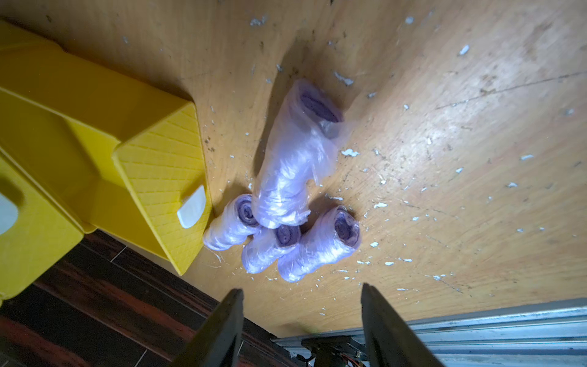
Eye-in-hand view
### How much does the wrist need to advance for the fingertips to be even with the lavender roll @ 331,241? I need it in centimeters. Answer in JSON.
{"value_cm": 6.0}

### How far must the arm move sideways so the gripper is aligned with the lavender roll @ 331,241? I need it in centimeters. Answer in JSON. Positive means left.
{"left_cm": -2.5}

